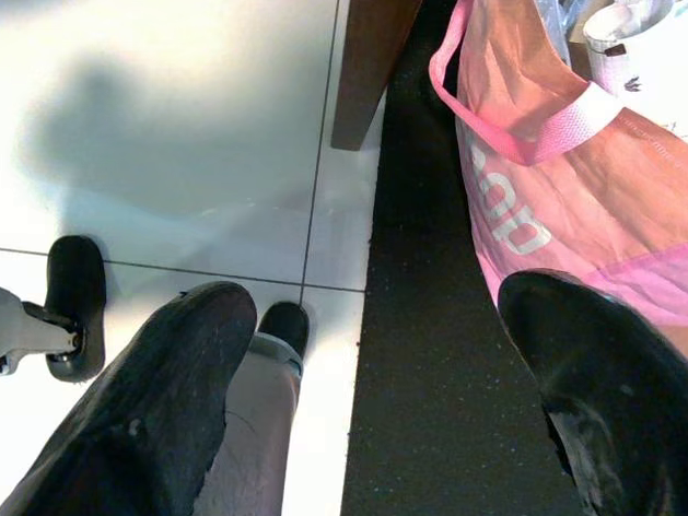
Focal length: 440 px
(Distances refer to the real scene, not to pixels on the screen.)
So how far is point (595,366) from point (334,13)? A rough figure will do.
0.69 m
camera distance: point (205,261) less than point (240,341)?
No.
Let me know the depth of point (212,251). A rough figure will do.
0.60 m from the camera.
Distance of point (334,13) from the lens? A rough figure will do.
It's roughly 0.64 m from the lens.
